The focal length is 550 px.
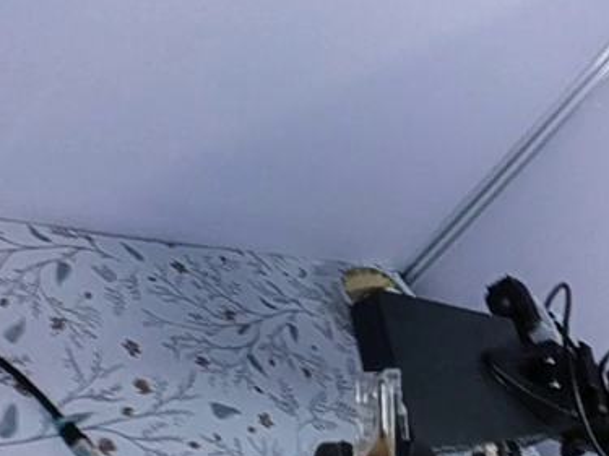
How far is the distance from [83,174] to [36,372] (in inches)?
7.43

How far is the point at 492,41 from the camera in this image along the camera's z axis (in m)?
0.646

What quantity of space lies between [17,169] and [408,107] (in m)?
0.452

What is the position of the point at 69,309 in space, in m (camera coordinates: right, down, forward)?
(-0.205, 0.072, 0.452)

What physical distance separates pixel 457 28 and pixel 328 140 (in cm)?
19.9

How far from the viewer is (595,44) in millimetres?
791

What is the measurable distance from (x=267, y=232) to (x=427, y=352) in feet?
1.357

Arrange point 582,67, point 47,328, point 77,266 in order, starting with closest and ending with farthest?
point 47,328 < point 77,266 < point 582,67

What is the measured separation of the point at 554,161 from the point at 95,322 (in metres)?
0.781

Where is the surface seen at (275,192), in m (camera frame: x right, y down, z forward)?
(-0.035, -0.042, 0.657)

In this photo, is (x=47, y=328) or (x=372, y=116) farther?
(x=372, y=116)

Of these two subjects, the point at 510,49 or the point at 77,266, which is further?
the point at 510,49

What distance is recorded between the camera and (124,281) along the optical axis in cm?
52.7

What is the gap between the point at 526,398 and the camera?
361 millimetres

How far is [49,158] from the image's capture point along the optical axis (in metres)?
0.452

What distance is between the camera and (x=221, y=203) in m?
0.622

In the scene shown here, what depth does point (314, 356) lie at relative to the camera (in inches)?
25.17

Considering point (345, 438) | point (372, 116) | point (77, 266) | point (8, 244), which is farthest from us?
point (372, 116)

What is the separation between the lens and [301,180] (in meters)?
0.665

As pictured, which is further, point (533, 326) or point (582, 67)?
point (582, 67)

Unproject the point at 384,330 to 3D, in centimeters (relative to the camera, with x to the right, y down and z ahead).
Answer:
(4.5, 5.9, 31.5)

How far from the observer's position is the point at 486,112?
0.772 metres

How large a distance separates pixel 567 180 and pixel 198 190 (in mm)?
636
